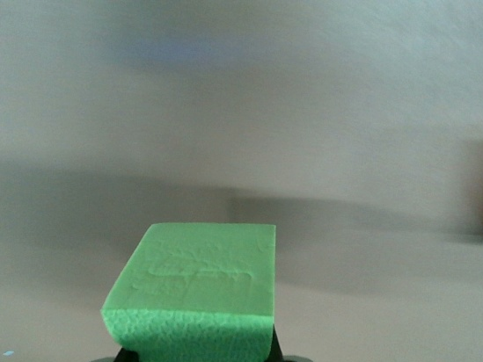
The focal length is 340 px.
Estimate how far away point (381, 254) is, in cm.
20.8
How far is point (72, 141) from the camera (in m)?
0.202
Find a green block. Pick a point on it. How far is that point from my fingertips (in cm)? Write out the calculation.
Where the fingertips would meet: at (204, 336), depth: about 16.4 cm
Green block: at (188, 305), depth: about 10.9 cm
Ahead = object depth - fingertip depth = 10.9 - 16.4 = -5.5 cm
Right of the fingertips: about -0.2 cm
Down from the fingertips: about -3.0 cm
Total distance = sqrt(ahead^2 + right^2 + down^2) = sqrt((-5.5)^2 + (-0.2)^2 + (-3.0)^2) = 6.3 cm
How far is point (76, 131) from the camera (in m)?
0.198
